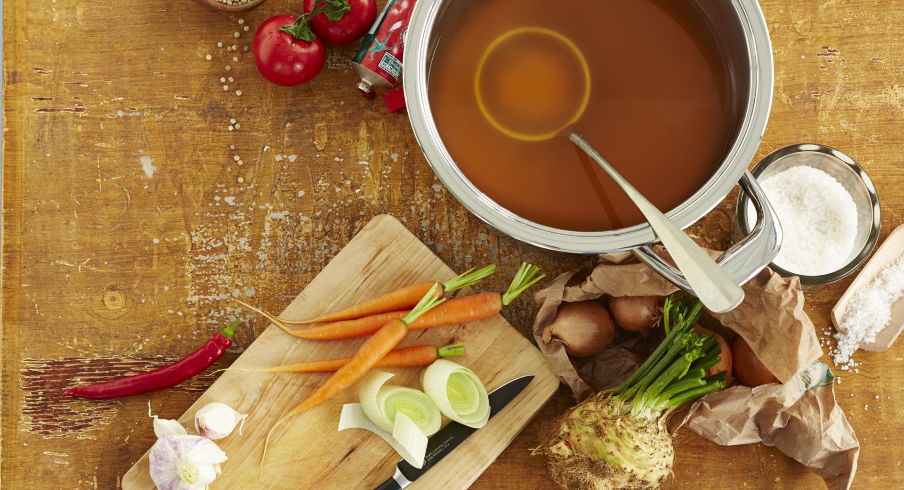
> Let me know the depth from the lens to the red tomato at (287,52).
~56 cm
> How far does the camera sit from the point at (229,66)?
~60 cm
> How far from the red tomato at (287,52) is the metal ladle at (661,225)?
~31 cm
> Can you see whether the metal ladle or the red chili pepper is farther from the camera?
the red chili pepper
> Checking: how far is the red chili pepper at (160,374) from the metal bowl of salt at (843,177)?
~56 cm
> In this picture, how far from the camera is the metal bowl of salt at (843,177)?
~59 cm
